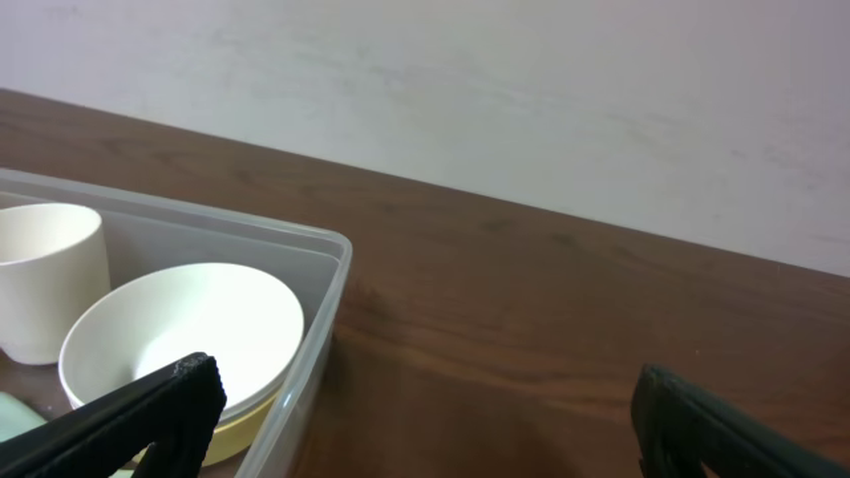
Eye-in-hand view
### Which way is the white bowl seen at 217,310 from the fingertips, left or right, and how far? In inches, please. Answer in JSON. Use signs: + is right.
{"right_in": -5.2}

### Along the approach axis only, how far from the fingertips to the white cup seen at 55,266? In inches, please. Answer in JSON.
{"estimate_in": 5.4}

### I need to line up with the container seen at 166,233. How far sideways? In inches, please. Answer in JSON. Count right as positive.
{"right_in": -6.7}

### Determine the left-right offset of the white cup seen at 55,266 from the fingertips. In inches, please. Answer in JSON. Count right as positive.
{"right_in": -8.1}

